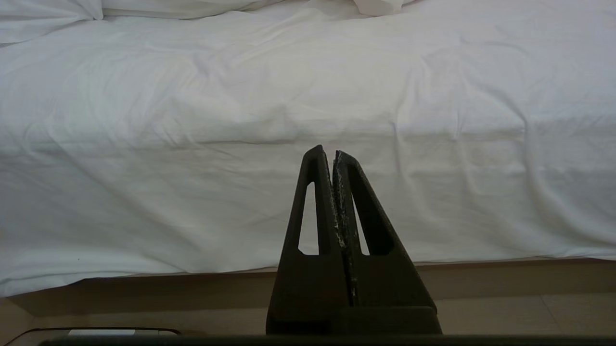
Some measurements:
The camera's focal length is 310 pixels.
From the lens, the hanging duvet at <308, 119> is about 340 millimeters away.
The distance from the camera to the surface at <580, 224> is 411 millimeters.
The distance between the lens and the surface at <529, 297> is 735 millimeters.
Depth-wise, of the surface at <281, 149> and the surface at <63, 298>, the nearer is the surface at <281, 149>.
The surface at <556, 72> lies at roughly 368 millimeters from the camera.
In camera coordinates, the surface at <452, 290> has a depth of 726 millimeters.
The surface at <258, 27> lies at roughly 488 millimeters from the camera.
